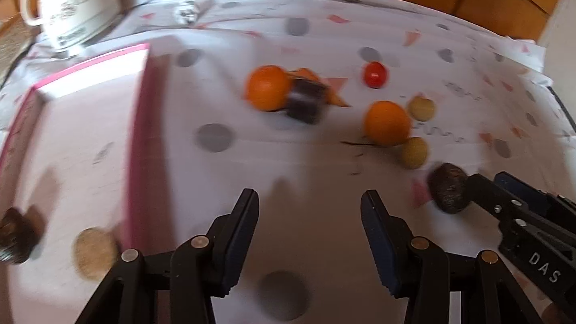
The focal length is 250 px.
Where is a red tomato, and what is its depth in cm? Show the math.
Position in the image: (375, 74)
Edges: (372, 88), (378, 61)
Span in the image = sqrt((378 - 372)^2 + (88 - 61)^2) = 28 px
True span ≈ 2.9 cm
Depth = focal length * true span / span in the image = 250 * 2.9 / 28 = 25.9 cm
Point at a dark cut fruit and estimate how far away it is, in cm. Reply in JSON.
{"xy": [307, 100], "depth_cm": 18.3}
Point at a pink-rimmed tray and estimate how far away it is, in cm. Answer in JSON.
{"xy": [138, 106], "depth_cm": 15.4}
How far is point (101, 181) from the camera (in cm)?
13.3
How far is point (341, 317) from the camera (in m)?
0.110
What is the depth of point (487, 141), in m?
0.232
